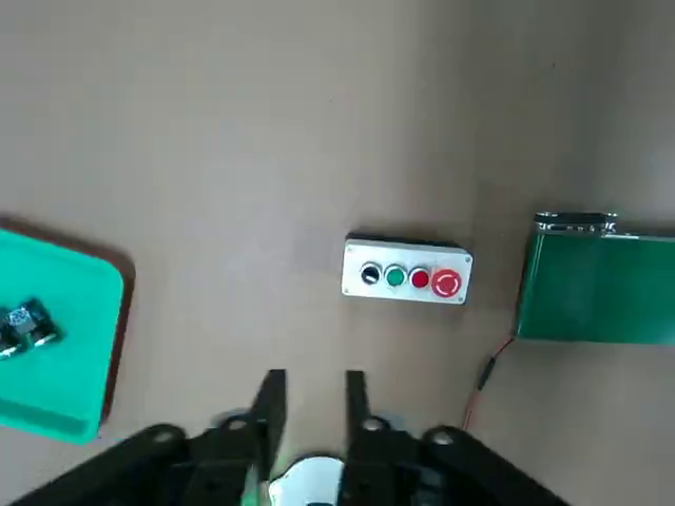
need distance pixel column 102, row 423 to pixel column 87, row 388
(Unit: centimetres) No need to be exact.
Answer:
roughly 8 centimetres
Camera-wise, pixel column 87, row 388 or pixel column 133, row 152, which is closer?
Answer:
pixel column 133, row 152
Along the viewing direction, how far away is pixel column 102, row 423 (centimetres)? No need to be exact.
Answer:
roughly 70 centimetres
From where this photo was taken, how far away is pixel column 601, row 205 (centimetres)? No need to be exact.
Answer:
roughly 58 centimetres
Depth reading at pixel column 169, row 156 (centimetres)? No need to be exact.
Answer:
roughly 57 centimetres
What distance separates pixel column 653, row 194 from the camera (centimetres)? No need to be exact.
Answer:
roughly 58 centimetres
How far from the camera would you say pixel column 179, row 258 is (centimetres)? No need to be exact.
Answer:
roughly 62 centimetres
